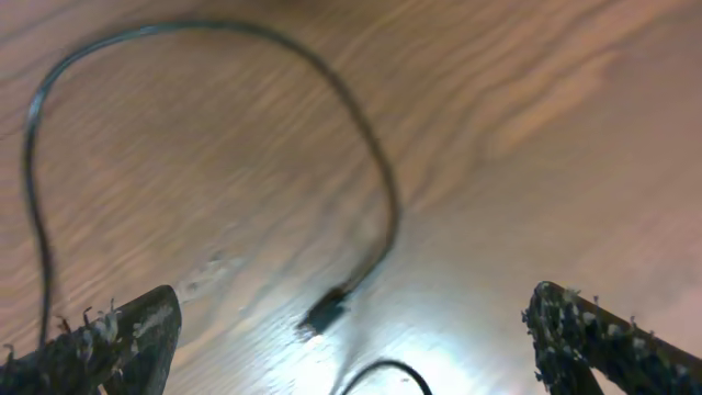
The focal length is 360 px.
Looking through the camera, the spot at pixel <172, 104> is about 9.2 in away.
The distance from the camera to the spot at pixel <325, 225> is 9.8 in.
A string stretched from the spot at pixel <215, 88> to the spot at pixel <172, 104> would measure 1.2 in.
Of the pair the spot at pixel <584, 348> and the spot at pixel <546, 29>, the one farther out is the spot at pixel <546, 29>.
